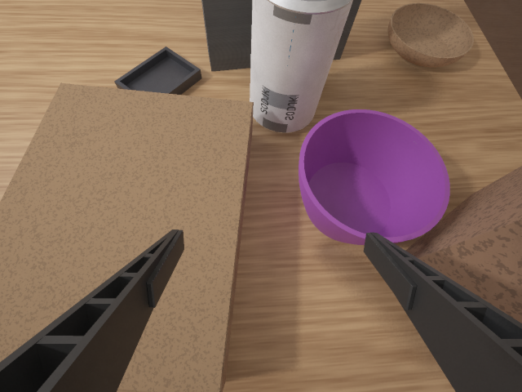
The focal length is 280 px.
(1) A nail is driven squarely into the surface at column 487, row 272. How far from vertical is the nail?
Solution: 90 degrees
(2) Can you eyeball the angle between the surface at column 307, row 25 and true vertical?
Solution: 0 degrees
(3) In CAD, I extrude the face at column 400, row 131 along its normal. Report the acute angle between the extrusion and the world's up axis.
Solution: 82 degrees
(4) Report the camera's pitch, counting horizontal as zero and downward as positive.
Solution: 65 degrees
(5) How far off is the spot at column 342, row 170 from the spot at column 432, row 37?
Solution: 239 millimetres
